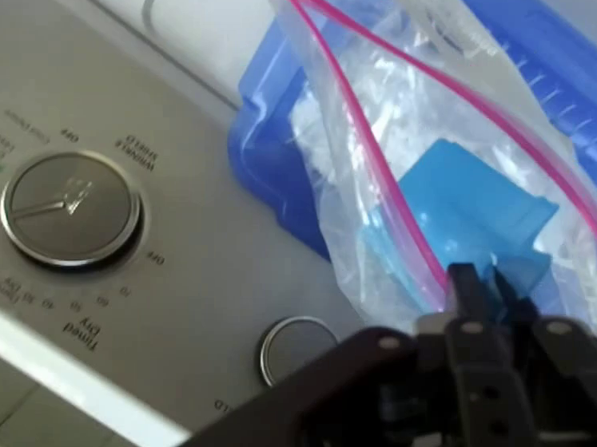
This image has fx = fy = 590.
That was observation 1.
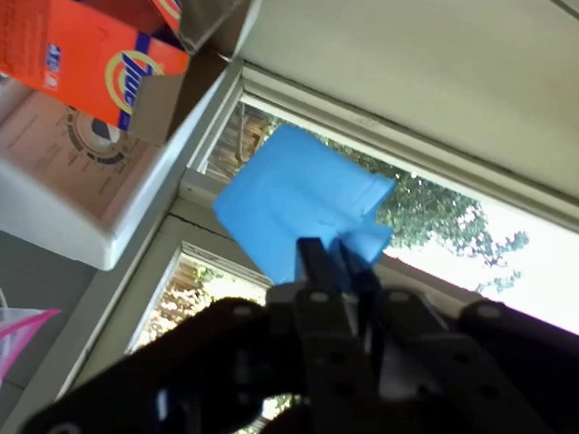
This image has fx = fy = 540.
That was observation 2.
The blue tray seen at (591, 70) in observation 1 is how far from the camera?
Its depth is about 26.4 cm.
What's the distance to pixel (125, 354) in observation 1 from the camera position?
Roughly 34.2 cm.
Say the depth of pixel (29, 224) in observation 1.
33.5 cm, roughly.
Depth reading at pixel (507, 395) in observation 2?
Somewhere near 9.2 cm.
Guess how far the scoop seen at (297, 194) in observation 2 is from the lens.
18.1 cm or so.
